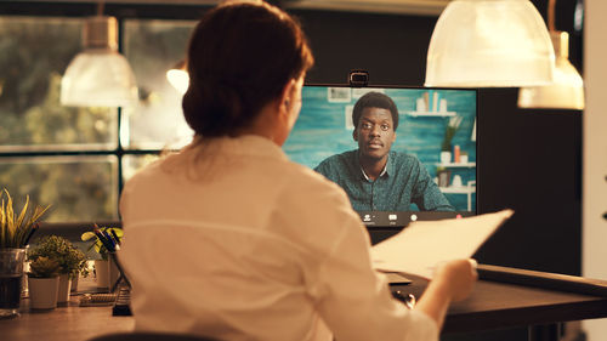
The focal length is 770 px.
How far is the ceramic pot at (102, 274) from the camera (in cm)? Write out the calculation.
Edge pixels: (101, 259), (103, 288)
True size ≈ 7.4 cm
Size in the image = √((103 - 101)² + (288 - 259)²) = 29 px
Depth = focal length · true size / size in the image = 770 · 7.4 / 29 = 196.5 cm
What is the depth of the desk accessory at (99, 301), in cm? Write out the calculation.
Edge pixels: (79, 300), (114, 299)
True size ≈ 8.4 cm
Size in the image = √((114 - 79)² + (300 - 299)²) = 35 px
Depth = focal length · true size / size in the image = 770 · 8.4 / 35 = 184.8 cm
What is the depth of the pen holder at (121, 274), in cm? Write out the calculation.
Edge pixels: (113, 250), (116, 290)
True size ≈ 10.0 cm
Size in the image = √((116 - 113)² + (290 - 250)²) = 40 px
Depth = focal length · true size / size in the image = 770 · 10.0 / 40 = 192.5 cm
